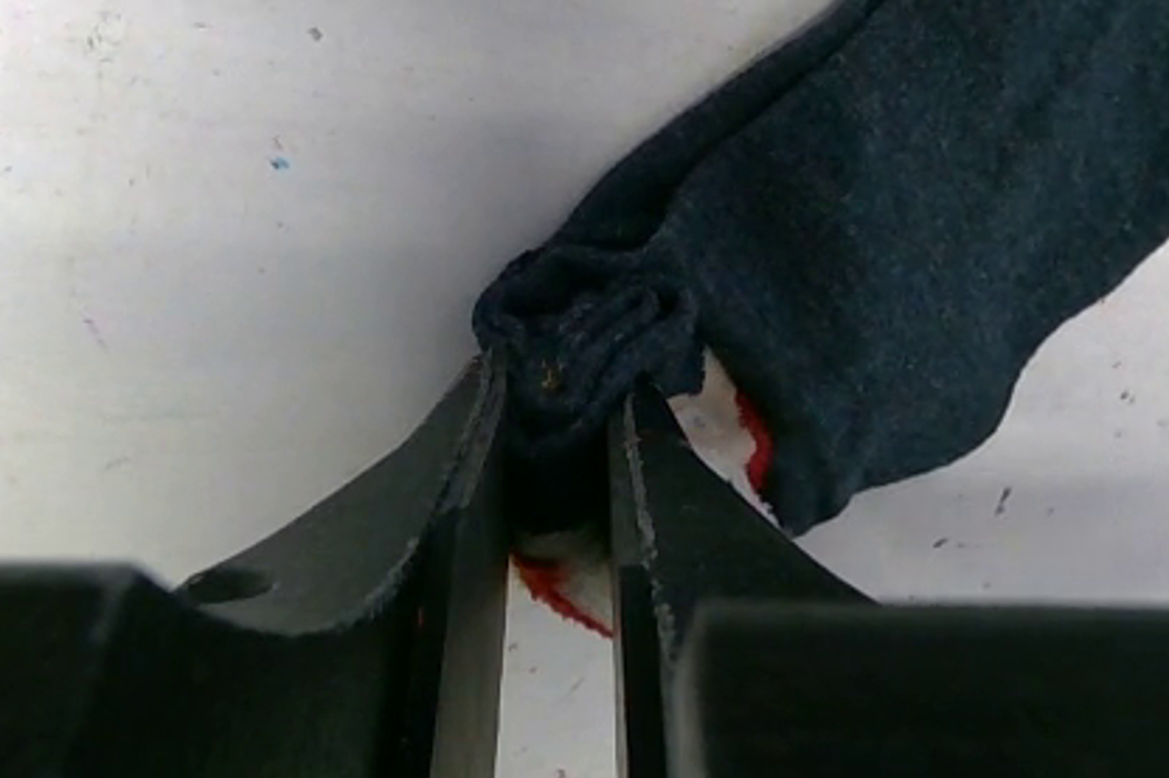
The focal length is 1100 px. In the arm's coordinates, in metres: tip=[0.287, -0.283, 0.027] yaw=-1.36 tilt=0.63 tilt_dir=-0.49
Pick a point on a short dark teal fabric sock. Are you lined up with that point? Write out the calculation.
Short dark teal fabric sock: pixel (1086, 49)
Where the gripper would land if lowered straight down: (567, 384)
Offset right in the image ≈ 0.089 m
Offset up in the image ≈ 0.037 m
Image right, in the arm's axes = (cos(yaw), sin(yaw)) = (cos(-1.36), sin(-1.36)) = (0.209, -0.978)
Image up, in the arm's axes = (-sin(yaw), cos(yaw)) = (0.978, 0.209)
Move = offset right * image right + offset up * image up = 0.089 * (0.209, -0.978) + 0.037 * (0.978, 0.209) = (0.055, -0.079) m
New position = tip + move = (0.287, -0.283) + (0.055, -0.079) = (0.342, -0.362) m
Length of the move = sqrt(0.055^2 + (-0.079)^2) = 0.096 m
Lined up (within 0.02 m)? 0.096 >= 0.02, so no
